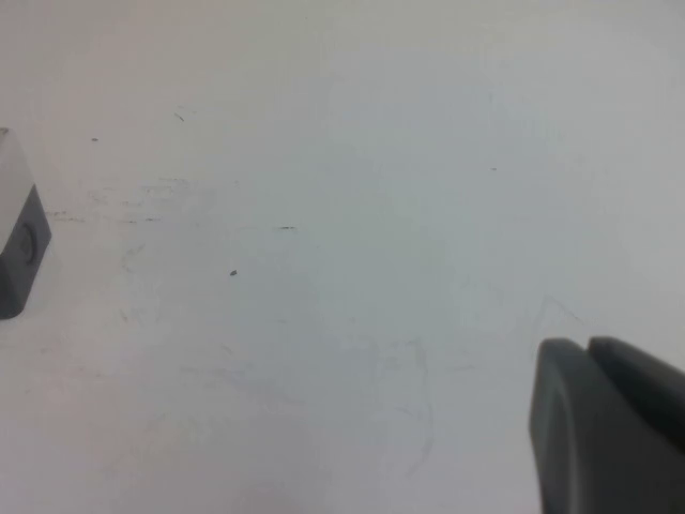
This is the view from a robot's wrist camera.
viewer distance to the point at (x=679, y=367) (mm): 286
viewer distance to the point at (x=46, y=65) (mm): 540
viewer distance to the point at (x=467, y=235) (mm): 361
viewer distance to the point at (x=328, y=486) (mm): 245
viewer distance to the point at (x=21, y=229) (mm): 327
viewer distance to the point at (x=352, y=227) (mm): 368
